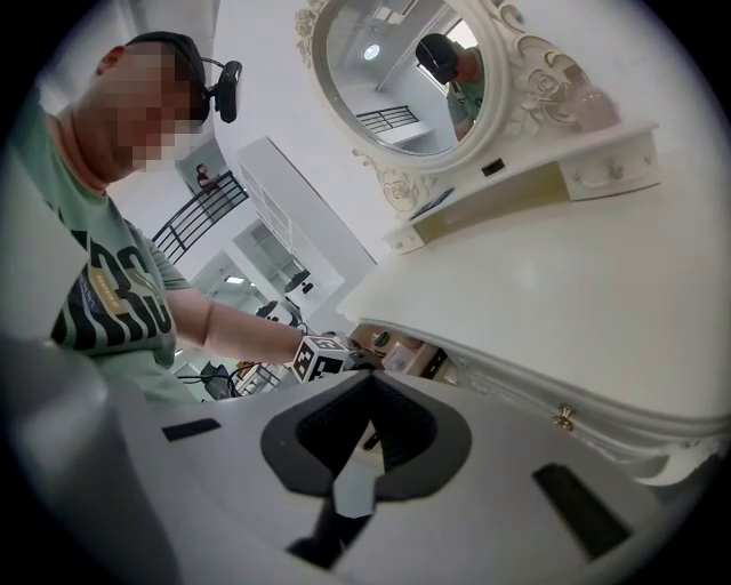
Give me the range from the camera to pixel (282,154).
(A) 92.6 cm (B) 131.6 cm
A
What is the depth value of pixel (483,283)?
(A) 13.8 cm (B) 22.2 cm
B
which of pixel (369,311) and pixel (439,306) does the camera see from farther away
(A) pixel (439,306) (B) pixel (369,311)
B
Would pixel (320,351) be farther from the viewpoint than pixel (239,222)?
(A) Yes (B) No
B
